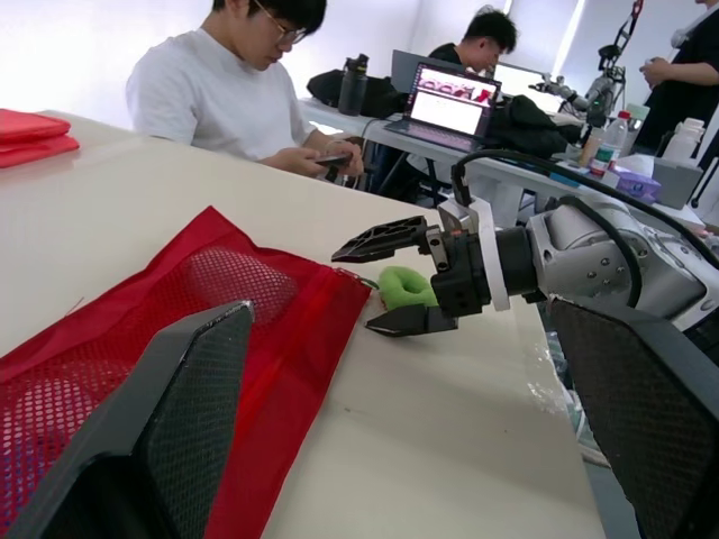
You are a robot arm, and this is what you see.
* **point (493,392)/the fuzzy green tag at (404,286) farther from lens:** the fuzzy green tag at (404,286)
* **foreground pick, point (455,84) vs point (482,521):** point (482,521)
* **point (413,472) camera range:** 10 in
* **depth offset point (349,172) relative to point (193,224):** 27 in
* **camera range to point (489,117):** 57 in
